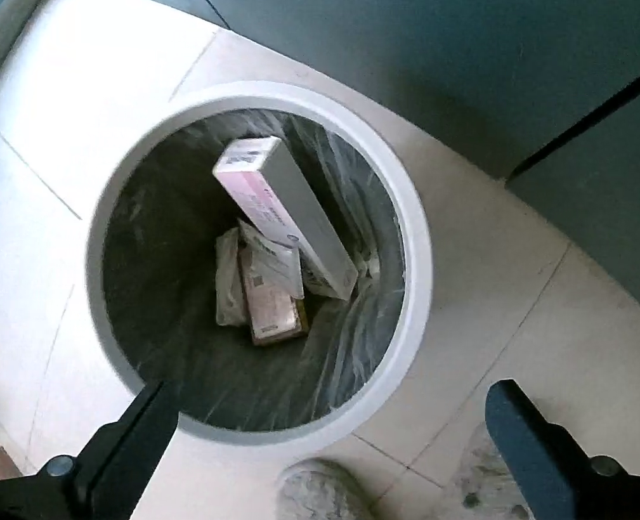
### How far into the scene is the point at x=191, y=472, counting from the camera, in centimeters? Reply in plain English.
Depth: 51 cm.

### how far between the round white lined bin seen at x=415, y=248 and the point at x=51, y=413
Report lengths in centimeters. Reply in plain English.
Around 74 cm, point to point.

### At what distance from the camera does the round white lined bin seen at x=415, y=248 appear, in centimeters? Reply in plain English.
20 cm, roughly.

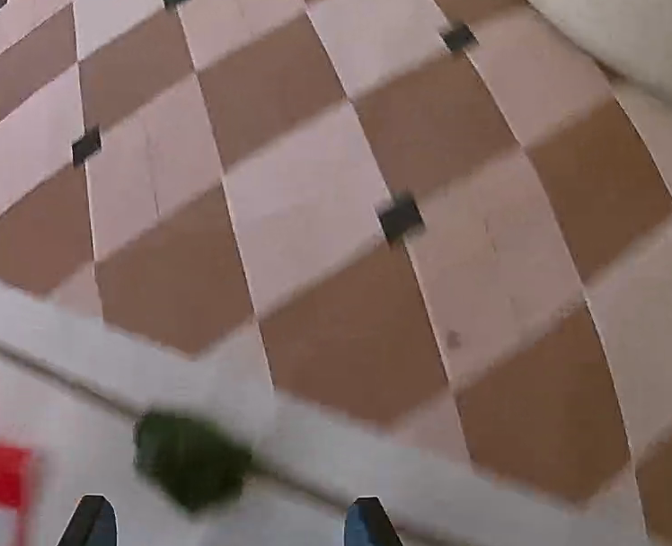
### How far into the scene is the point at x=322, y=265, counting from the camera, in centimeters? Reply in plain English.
Depth: 16 cm.

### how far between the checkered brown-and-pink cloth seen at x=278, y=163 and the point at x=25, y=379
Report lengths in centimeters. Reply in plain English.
Around 11 cm, point to point.

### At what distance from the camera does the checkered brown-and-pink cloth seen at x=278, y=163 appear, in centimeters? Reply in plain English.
18 cm, roughly.

